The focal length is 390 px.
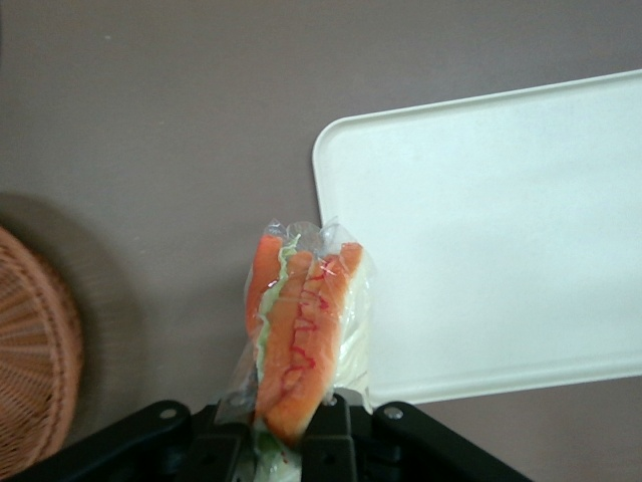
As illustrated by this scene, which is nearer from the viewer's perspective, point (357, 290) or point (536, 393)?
point (357, 290)

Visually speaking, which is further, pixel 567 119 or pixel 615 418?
pixel 615 418

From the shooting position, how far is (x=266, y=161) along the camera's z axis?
0.356m

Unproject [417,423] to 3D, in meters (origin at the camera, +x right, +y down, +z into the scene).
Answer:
(0.025, 0.048, 0.105)

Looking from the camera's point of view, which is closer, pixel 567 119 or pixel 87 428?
pixel 567 119

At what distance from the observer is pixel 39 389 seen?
1.211 ft

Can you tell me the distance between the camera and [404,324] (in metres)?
0.362

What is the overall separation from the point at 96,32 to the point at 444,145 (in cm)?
33.0

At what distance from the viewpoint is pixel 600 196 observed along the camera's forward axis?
346mm

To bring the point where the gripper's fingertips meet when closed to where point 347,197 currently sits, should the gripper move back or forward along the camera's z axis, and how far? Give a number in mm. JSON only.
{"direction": "forward", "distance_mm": 189}

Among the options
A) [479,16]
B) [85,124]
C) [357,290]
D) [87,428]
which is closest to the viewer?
[357,290]

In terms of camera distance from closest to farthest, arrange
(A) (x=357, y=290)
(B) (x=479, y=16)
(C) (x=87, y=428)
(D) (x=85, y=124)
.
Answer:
1. (A) (x=357, y=290)
2. (B) (x=479, y=16)
3. (D) (x=85, y=124)
4. (C) (x=87, y=428)

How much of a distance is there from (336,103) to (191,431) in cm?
30.2

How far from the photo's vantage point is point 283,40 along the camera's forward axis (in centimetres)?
34.5

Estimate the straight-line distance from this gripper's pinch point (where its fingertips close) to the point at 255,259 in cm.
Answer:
5.9

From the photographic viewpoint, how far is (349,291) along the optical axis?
0.535ft

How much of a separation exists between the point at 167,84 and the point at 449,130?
259 millimetres

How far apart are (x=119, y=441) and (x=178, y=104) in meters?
0.323

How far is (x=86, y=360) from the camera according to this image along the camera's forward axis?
0.379 m

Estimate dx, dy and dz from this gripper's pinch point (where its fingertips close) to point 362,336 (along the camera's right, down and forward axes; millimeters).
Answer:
(29, -12, 10)

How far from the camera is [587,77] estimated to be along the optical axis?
1.107 ft

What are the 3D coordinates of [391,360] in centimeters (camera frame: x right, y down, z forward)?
(6.4, 10.7, 36.5)

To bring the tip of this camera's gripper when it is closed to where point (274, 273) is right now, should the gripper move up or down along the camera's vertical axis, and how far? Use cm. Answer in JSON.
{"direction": "up", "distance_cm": 4.0}

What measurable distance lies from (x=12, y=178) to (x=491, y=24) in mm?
459

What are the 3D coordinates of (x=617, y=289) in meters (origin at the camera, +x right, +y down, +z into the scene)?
(0.268, 0.040, 0.353)

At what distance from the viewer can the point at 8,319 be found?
0.360 meters

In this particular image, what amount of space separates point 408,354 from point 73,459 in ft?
1.017
